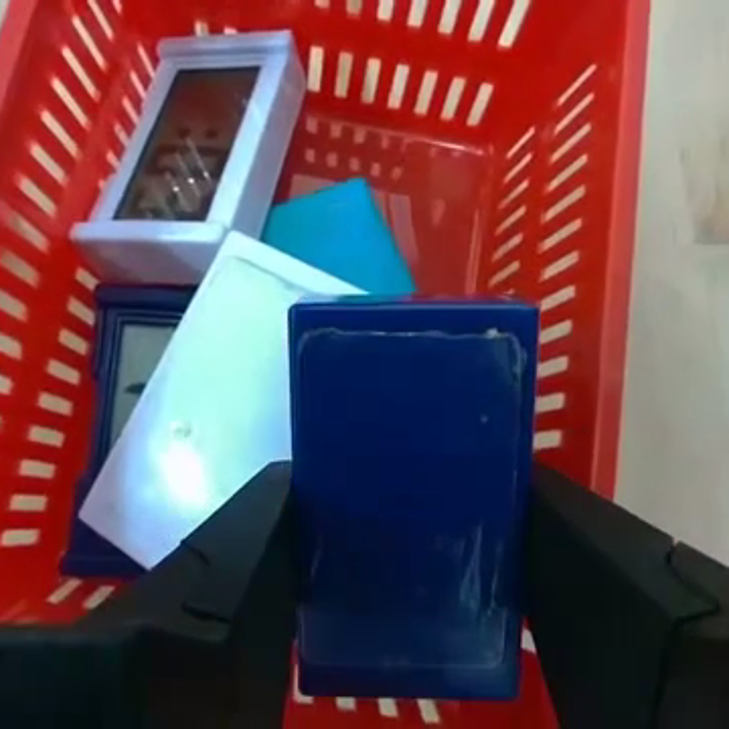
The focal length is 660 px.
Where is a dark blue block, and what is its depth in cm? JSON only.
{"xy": [412, 497], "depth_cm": 9.0}
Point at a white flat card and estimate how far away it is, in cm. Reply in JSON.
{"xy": [205, 414], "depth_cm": 11.3}
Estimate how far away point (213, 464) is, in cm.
11.1
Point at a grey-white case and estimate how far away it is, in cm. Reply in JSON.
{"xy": [195, 150], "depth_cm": 14.0}
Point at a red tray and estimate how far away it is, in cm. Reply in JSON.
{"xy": [578, 241], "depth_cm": 12.3}
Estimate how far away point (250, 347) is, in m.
0.115
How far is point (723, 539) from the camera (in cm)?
16.3
